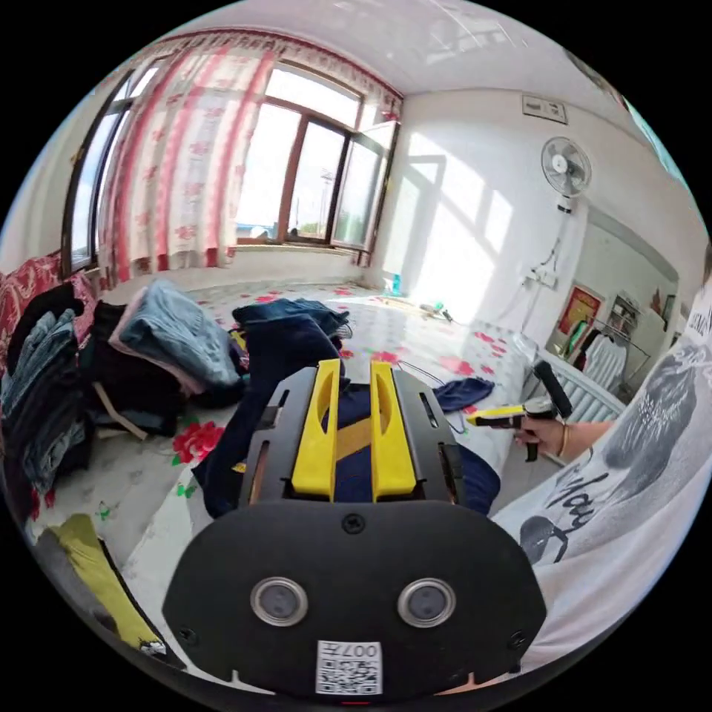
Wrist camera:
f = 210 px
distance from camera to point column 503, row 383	3 ft
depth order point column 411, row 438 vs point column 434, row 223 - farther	point column 434, row 223
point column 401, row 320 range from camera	5 ft
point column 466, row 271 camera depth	6 ft
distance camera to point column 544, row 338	4 ft
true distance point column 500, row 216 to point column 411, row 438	7 ft
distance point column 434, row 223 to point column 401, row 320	4 ft
